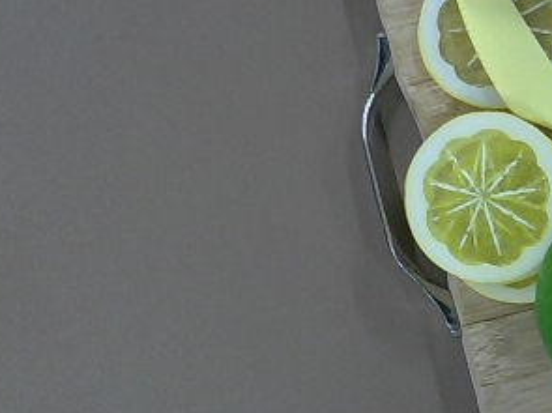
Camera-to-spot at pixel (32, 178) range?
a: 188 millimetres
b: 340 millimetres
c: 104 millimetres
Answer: b
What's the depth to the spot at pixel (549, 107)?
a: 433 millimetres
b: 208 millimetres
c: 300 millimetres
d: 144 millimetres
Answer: c
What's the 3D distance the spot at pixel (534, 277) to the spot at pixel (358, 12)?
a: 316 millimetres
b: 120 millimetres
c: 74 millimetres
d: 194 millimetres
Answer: b
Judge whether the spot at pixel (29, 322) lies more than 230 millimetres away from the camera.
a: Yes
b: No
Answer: a
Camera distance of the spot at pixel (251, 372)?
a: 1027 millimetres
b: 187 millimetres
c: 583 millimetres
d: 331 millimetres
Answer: d
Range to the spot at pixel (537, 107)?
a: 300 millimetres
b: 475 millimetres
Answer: a
